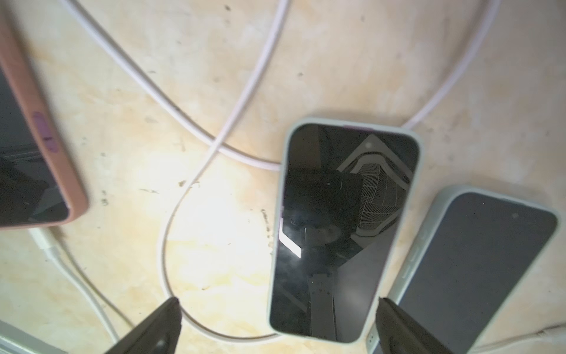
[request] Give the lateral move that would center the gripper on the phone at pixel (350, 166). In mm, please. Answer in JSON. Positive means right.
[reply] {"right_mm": 36}
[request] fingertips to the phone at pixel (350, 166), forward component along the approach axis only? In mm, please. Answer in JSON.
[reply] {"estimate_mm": 47}
